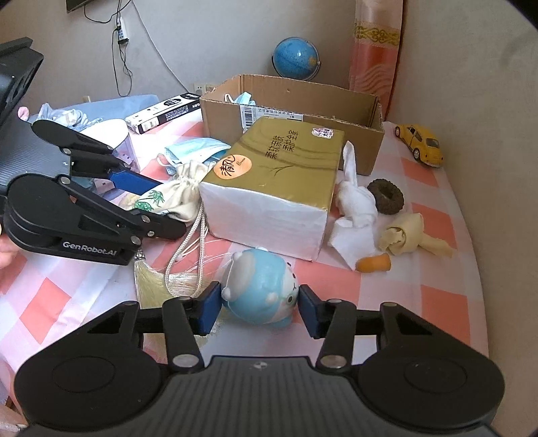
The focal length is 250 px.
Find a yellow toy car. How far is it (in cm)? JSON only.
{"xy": [421, 142], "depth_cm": 30.7}
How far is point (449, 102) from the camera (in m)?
0.291
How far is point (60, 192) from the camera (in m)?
0.108
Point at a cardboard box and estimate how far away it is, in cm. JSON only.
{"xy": [331, 107], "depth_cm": 34.7}
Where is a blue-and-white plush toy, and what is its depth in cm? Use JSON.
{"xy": [260, 285], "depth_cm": 12.3}
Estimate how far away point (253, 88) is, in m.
0.368
